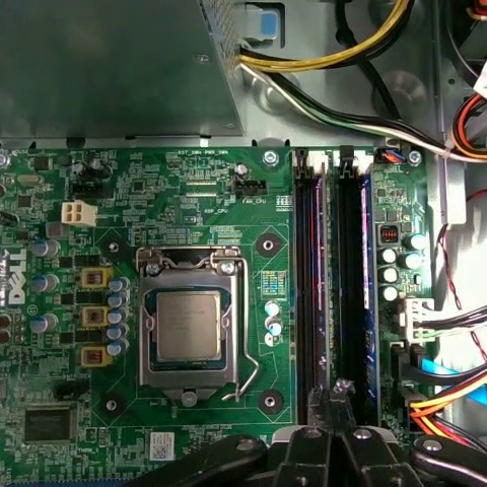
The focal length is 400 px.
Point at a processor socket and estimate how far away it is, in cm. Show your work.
Location: (189, 317)
Opposite edges: (188, 291), (188, 360)
Apparent size = 360 − 291 = 69 px
Physical size ≈ 3.2 cm
Depth = focal length × physical size / apparent size = 400 × 3.2 / 69 = 18.6 cm
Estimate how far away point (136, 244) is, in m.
0.196
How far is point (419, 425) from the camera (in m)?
0.171
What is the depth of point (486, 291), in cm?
21.5
